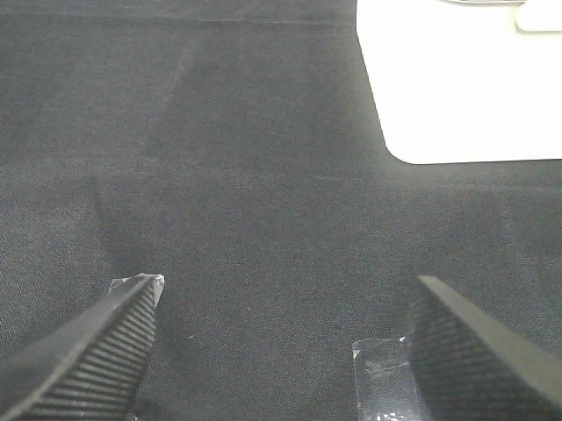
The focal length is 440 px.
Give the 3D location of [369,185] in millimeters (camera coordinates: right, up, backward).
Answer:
(90, 10, -447)

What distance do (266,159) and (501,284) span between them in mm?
253

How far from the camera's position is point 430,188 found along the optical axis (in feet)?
1.451

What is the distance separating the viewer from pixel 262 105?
1.740 feet

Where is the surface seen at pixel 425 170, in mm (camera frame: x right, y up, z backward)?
(149, 26, -456)

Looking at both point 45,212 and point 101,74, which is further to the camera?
point 101,74

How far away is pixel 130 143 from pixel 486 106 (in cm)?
36.6

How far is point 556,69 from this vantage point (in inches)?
14.23

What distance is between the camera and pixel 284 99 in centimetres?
53.6

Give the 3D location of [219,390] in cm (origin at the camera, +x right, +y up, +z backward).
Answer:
(-4.6, -14.5, -32.7)

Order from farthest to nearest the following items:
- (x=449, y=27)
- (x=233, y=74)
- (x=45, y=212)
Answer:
(x=233, y=74) → (x=45, y=212) → (x=449, y=27)

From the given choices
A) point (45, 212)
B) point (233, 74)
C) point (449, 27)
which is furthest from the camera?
point (233, 74)

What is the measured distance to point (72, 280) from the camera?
0.387 meters

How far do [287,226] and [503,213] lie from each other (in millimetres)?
205

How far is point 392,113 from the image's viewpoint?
421 mm

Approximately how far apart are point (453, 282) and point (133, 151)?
1.152 feet

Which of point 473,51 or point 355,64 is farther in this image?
point 355,64

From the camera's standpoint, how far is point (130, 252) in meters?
0.404

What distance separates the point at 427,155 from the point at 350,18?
29.9cm

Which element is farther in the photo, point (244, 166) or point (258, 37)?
point (258, 37)

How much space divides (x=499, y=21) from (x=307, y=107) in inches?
9.41

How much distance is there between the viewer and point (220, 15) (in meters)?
0.663

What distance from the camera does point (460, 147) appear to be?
0.439 m
